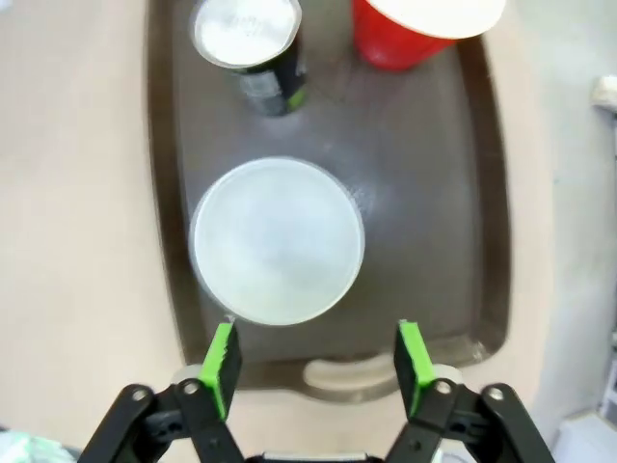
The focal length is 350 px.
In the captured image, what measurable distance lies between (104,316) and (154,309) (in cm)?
6.1

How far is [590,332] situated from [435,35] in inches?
67.95

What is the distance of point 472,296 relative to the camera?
296 mm

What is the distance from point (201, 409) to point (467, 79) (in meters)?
0.31

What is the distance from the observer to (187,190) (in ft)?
0.91

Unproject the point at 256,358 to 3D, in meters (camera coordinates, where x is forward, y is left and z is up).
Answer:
(0.301, 0.051, -0.107)

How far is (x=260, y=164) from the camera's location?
0.23 meters

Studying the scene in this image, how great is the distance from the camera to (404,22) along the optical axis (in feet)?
0.51

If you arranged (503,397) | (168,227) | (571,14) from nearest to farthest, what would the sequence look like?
(503,397) < (168,227) < (571,14)

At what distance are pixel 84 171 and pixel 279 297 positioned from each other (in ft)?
0.72

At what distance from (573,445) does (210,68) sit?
2.11 metres

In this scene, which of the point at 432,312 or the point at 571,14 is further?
the point at 571,14

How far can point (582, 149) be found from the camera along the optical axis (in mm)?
1128

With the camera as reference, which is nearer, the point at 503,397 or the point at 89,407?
the point at 503,397

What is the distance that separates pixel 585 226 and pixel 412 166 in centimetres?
139.8

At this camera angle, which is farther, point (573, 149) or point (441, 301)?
point (573, 149)

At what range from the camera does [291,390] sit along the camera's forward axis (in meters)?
0.28

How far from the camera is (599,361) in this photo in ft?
4.12

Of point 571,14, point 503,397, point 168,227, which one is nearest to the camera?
point 503,397

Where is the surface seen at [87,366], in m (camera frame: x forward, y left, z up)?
(0.306, 0.244, -0.137)

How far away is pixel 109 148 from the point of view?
274mm

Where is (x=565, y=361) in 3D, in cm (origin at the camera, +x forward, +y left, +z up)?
(125.0, -116.5, -56.3)

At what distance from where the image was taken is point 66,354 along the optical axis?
0.999ft
